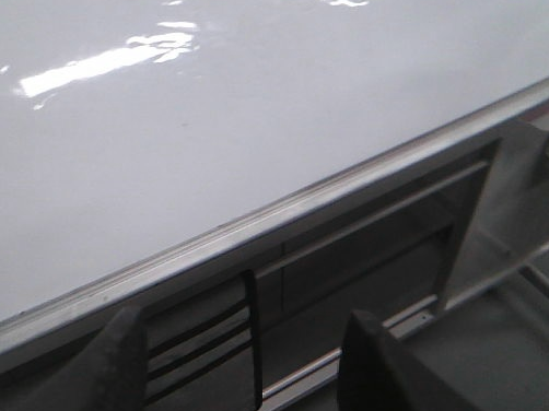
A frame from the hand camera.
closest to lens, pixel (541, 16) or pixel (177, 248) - pixel (177, 248)
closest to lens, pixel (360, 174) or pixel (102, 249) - pixel (102, 249)
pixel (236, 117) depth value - 36.7 cm
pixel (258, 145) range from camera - 37.8 cm
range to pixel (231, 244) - 37.5 cm
